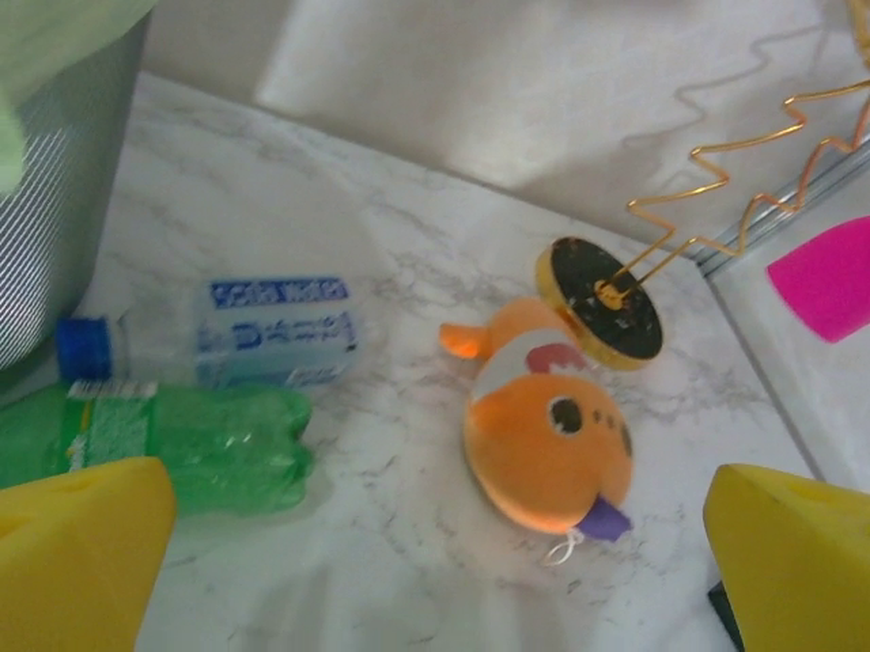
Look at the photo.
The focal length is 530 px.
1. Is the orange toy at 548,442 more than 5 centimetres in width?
yes
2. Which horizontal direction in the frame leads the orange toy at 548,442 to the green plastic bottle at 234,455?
left
